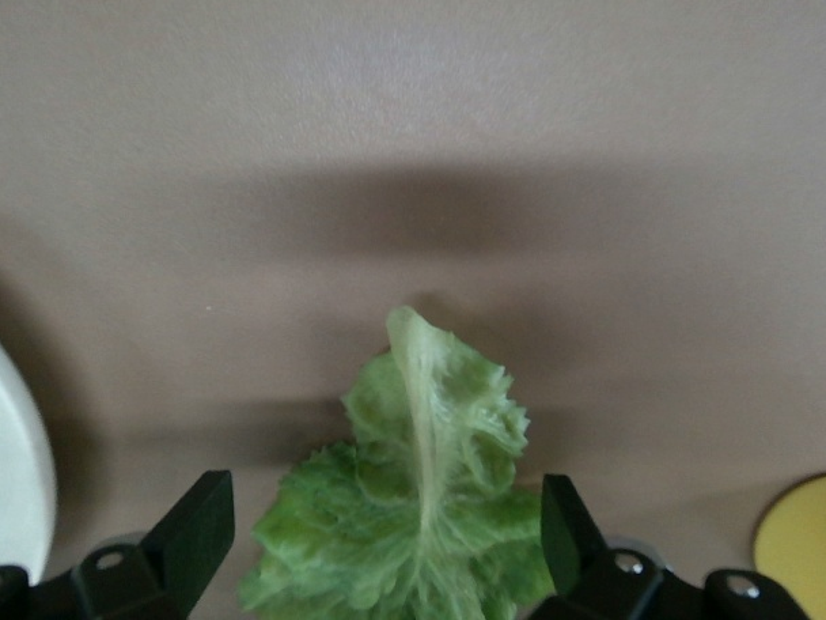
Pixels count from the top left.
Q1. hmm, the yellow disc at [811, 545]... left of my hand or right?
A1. right

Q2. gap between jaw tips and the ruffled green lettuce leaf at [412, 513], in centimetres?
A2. 3.2

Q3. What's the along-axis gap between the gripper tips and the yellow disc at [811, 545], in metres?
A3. 0.016

